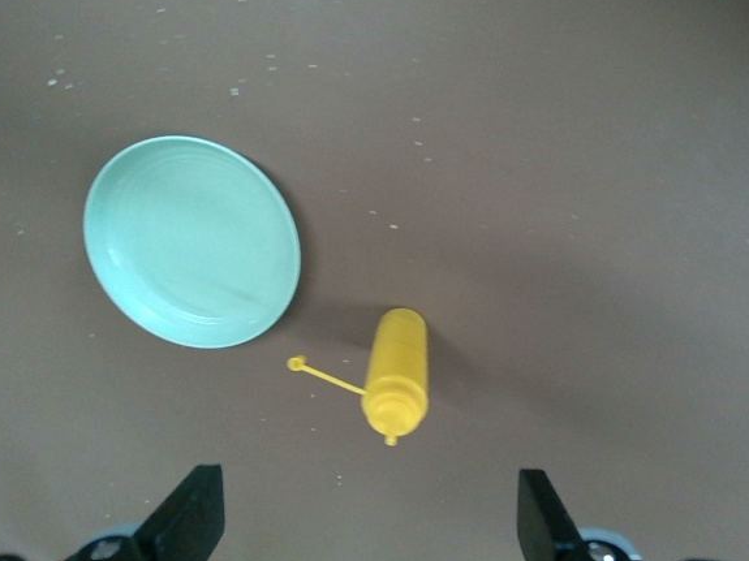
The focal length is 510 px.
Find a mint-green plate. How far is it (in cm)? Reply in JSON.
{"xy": [192, 234], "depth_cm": 47.5}
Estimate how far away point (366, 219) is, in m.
0.465
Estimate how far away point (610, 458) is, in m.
0.537
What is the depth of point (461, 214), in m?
0.458
